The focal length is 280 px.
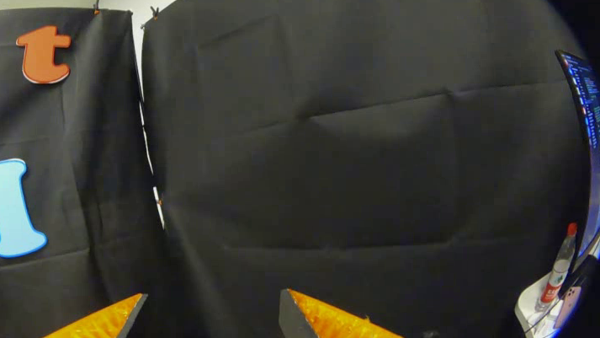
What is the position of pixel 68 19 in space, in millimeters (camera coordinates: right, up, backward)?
(-791, 718, -650)

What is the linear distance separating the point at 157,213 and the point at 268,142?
0.51 metres

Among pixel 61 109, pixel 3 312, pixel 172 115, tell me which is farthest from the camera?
pixel 172 115

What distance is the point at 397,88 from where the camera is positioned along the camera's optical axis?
2.021 feet

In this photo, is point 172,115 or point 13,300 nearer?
point 13,300

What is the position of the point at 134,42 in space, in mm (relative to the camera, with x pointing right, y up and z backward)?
(-713, 723, -1033)

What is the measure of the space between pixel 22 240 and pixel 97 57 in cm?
77.7

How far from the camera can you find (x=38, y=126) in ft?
1.75

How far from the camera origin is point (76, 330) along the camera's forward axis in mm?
63

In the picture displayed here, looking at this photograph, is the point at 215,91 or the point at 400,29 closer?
the point at 400,29

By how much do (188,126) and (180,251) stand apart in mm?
494

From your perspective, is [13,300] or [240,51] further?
[240,51]

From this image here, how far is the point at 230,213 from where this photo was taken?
0.78 m

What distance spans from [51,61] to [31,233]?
658 millimetres

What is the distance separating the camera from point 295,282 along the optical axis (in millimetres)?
685

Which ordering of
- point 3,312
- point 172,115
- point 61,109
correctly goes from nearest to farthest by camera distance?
point 3,312 → point 61,109 → point 172,115

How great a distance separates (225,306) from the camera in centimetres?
77.5

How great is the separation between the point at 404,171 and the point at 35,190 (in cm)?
95.1

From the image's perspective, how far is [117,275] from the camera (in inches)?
25.86

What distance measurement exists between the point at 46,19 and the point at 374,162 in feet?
3.97

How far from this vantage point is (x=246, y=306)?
29.18 inches

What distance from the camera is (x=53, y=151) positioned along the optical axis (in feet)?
1.86

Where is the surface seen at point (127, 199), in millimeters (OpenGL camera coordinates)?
(-554, -105, -771)
